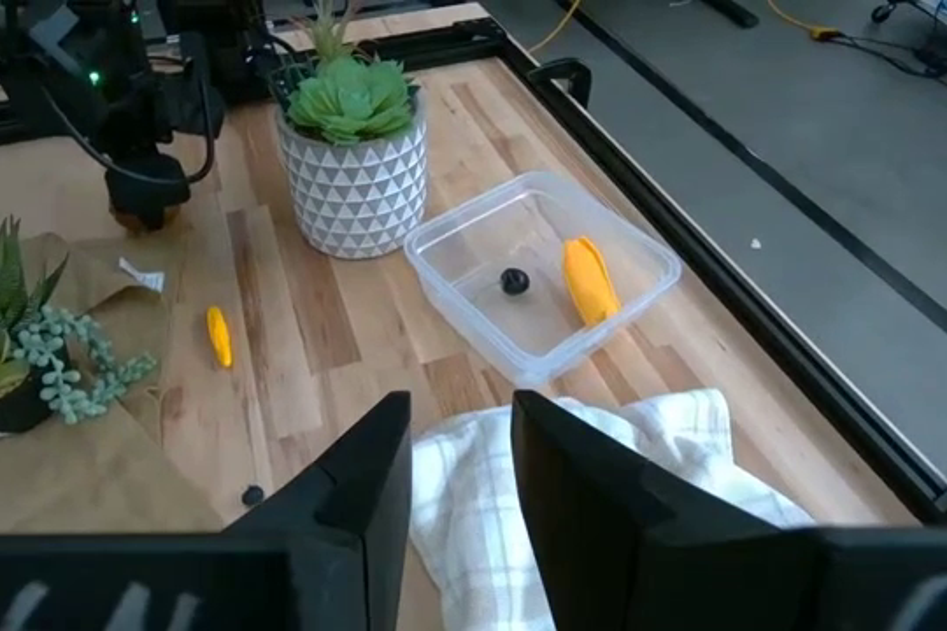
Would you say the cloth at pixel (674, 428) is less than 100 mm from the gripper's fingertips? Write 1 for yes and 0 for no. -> 0
